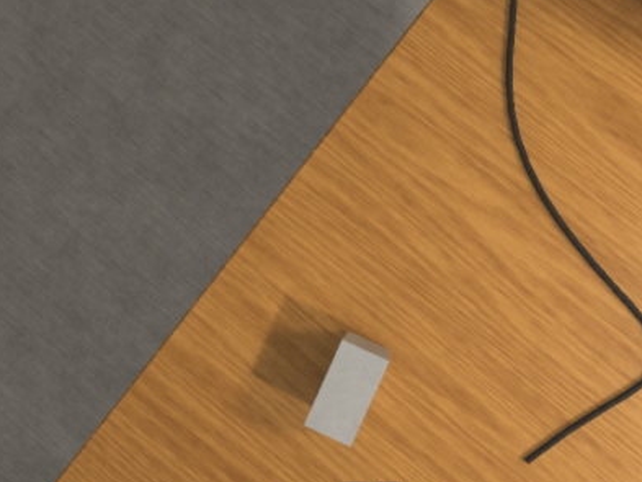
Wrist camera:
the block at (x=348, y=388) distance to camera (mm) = 432
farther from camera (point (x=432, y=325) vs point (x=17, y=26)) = point (x=17, y=26)
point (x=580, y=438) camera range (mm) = 461
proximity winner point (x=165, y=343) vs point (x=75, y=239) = point (x=165, y=343)
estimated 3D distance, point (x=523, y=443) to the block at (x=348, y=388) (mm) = 138
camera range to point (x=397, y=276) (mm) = 480
